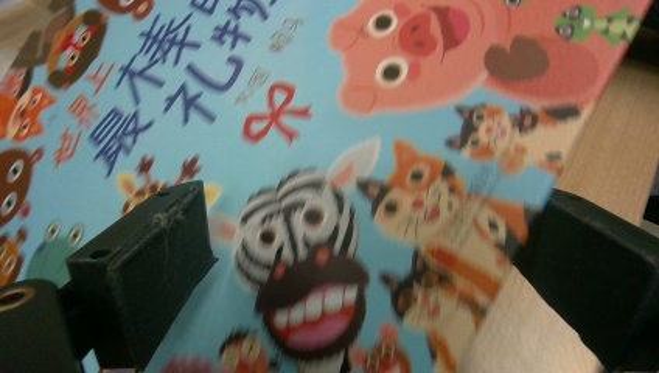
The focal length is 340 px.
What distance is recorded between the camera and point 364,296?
0.081m

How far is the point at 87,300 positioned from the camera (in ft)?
0.195

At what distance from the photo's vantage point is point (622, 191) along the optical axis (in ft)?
0.565

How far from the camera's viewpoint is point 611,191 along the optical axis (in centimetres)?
17.4

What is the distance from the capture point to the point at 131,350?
6.3 cm
